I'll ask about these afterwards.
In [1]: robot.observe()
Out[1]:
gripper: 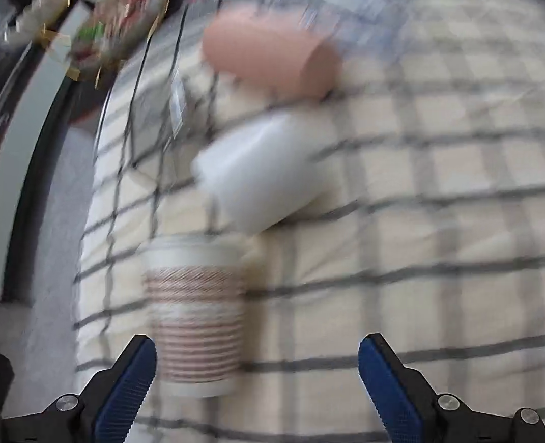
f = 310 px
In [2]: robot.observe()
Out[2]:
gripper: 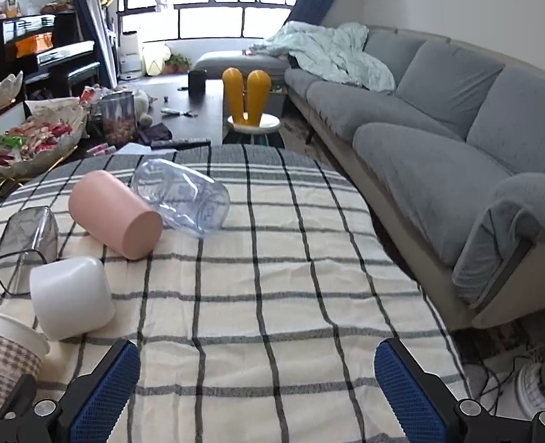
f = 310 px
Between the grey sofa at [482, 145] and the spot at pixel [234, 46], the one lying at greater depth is the spot at pixel [234, 46].
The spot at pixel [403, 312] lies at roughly 28.7 cm from the camera.
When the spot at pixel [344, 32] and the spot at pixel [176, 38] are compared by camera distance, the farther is the spot at pixel [176, 38].
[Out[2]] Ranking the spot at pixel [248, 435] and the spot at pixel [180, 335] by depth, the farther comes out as the spot at pixel [180, 335].
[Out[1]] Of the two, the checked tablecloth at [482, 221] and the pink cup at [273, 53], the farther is the pink cup.
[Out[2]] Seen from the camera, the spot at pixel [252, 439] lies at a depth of 18.0 cm.
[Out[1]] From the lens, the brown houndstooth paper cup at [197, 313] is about 15.8 cm away.
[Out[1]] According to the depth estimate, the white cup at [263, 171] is 17.2 cm from the camera.
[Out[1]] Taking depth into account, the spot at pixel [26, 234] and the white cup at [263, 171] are 168.9 cm apart.
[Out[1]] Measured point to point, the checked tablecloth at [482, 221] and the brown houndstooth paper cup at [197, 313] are 18.4 cm apart.
